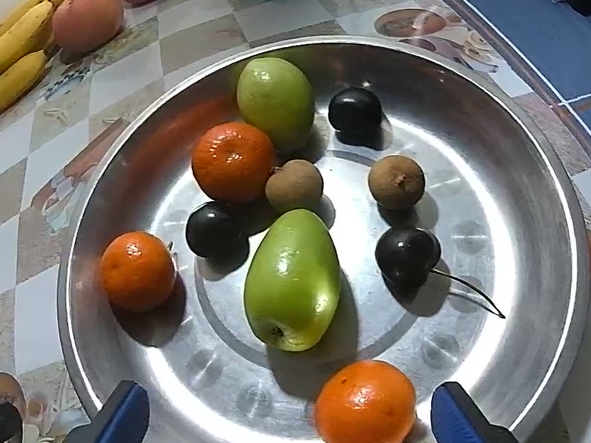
(1) Always grabbing the rightmost remaining item in view, which of the small round orange tangerine at (136, 267) or the green mango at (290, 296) gets picked second?
Solution: the small round orange tangerine
(2) Tap the small round orange tangerine at (136, 267) on its side farthest from the green mango. Does it scoot right or left as the camera sees it?
Solution: right
